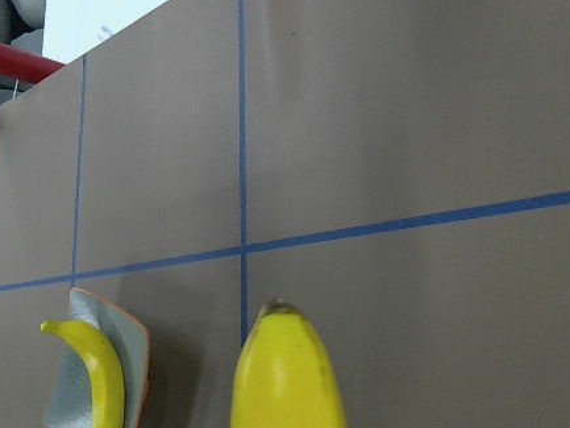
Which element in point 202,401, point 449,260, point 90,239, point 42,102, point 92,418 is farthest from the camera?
point 42,102

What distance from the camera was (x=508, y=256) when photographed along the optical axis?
1.723 ft

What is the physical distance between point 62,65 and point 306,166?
855 mm

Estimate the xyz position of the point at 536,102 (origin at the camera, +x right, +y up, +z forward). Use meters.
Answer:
(0.211, 0.095, 0.526)

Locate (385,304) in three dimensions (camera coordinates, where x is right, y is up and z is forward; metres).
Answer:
(0.096, -0.087, 0.598)

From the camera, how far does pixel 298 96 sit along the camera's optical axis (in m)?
0.71

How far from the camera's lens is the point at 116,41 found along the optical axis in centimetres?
100.5

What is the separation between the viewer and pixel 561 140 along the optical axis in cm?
50.9

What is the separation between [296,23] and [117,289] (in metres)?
0.47

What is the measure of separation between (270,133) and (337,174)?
0.388ft

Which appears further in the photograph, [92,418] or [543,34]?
[92,418]

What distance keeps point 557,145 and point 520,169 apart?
3.4cm

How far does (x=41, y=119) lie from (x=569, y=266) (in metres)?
0.99

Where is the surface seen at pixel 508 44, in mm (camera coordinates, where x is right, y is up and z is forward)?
(197, 151, 548)

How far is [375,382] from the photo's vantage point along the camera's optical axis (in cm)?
59.4

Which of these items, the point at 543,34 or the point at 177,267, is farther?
the point at 177,267

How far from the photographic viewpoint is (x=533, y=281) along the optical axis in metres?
0.51

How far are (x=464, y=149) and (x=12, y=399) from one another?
92.5 centimetres

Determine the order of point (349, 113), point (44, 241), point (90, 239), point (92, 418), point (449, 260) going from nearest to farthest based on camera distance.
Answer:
point (449, 260), point (349, 113), point (92, 418), point (90, 239), point (44, 241)

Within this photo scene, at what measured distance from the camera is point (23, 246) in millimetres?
1137

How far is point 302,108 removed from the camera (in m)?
0.70

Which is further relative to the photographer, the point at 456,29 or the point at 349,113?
the point at 349,113

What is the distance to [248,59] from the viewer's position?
776mm
